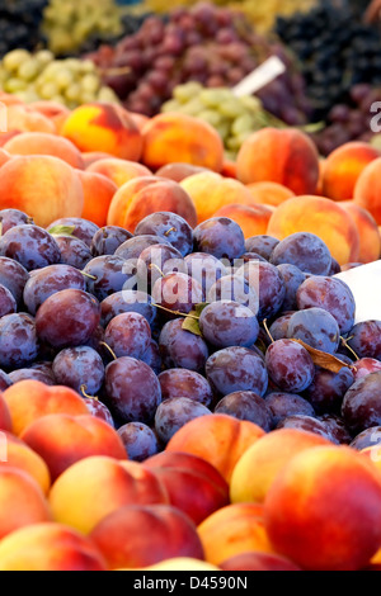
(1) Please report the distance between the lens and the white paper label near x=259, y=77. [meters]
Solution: 1.5
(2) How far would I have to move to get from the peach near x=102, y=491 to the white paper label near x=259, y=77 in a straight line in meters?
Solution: 0.9
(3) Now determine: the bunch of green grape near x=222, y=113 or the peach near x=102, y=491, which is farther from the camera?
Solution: bunch of green grape
